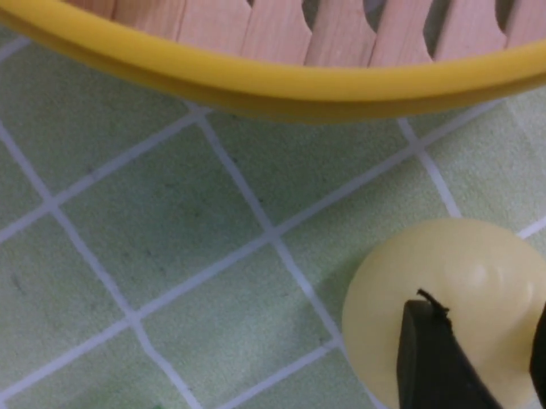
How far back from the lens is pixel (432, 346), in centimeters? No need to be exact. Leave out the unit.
9
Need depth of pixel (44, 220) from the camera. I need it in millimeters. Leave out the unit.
148
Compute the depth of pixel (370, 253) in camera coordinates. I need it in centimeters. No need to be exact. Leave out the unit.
14
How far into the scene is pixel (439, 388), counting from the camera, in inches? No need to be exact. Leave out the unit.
3
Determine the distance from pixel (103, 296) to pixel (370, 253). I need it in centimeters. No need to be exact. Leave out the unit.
8
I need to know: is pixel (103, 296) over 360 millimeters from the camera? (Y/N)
N.
